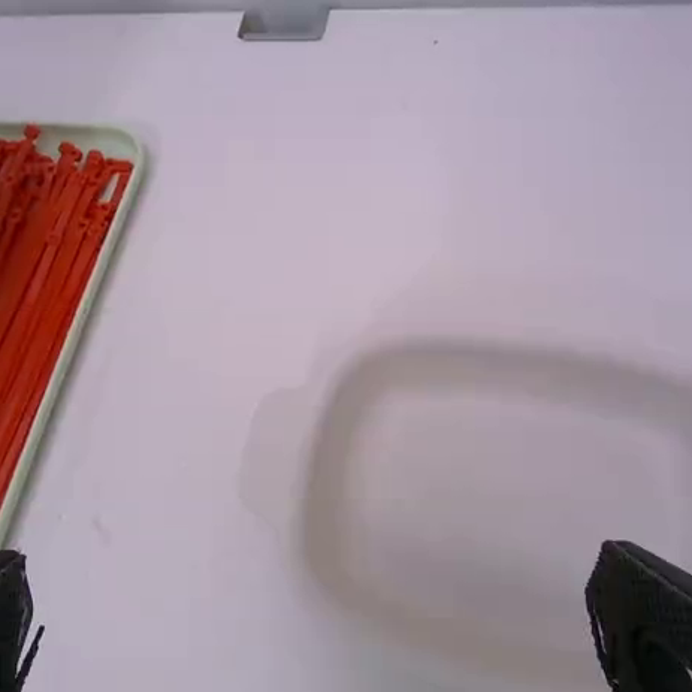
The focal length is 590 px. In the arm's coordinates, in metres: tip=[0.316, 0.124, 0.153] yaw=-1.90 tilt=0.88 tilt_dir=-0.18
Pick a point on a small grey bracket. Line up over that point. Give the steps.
Small grey bracket: at (283, 23)
Where the gripper would land: (386, 605)
Offset right in the picture ≈ -0.054 m
Offset up in the picture ≈ 0.396 m
Picture right, in the arm's axes = (cos(yaw), sin(yaw)) = (cos(-1.90), sin(-1.90)) = (-0.323, -0.946)
Picture up, in the arm's axes = (-sin(yaw), cos(yaw)) = (0.946, -0.323)
Move = offset right × picture right + offset up × picture up = -0.054 × (-0.323, -0.946) + 0.396 × (0.946, -0.323) = (0.392, -0.077) m
Goal = tip + move = (0.316, 0.124) + (0.392, -0.077) = (0.708, 0.047) m
Distance to move = √(0.392² + (-0.077)²) = 0.399 m
Lined up before the move (within 0.02 m)? 0.399 ≥ 0.02, so no
